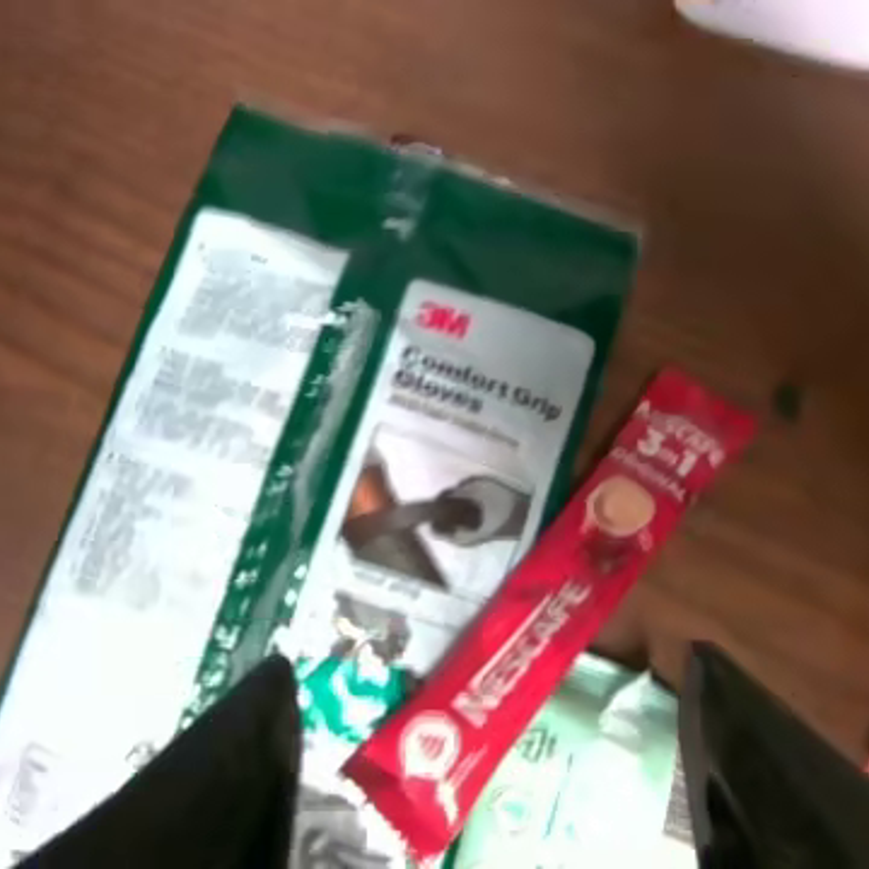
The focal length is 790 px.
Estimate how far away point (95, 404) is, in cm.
23.3
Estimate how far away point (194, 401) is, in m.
0.224
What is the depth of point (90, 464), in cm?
22.7
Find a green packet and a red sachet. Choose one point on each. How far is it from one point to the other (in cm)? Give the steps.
Green packet: at (324, 481), depth ≈ 21.9 cm
Red sachet: at (421, 768), depth ≈ 20.0 cm
Offset across the image ≈ 7.8 cm
Depth offset = 21.9 - 20.0 = 1.9 cm
Total distance = √(offset across the image² + depth offset²) = √(7.8² + 1.9²) = 8.0 cm
